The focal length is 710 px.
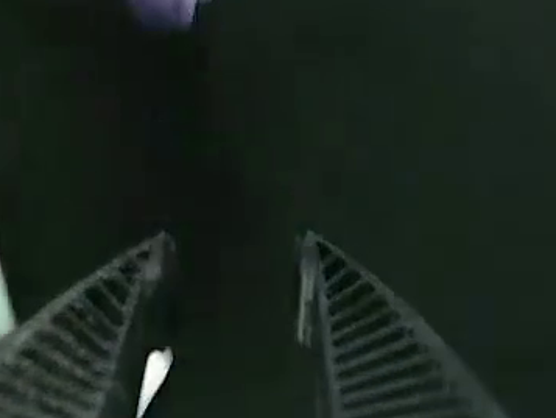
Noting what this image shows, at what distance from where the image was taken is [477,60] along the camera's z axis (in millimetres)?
282

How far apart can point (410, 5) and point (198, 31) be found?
88 millimetres

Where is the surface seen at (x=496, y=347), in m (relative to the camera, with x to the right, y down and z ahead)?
(0.070, 0.044, 0.241)

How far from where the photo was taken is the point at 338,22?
0.28 meters

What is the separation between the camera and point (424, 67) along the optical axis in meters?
0.28

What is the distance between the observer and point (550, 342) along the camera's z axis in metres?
0.24

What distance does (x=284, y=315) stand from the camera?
0.24 metres

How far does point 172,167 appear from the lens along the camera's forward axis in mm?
254

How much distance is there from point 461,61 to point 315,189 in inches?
3.24

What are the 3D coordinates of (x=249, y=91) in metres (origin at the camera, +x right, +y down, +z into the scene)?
(-0.011, -0.045, 0.266)

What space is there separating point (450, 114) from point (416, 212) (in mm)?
44

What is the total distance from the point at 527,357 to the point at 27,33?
0.21m

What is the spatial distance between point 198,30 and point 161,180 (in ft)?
0.21

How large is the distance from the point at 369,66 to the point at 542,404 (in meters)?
0.13

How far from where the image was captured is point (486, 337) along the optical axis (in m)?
0.24

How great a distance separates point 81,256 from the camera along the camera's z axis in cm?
23.7

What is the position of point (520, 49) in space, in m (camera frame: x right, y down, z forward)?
(0.097, -0.064, 0.286)

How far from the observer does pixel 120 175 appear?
251 millimetres
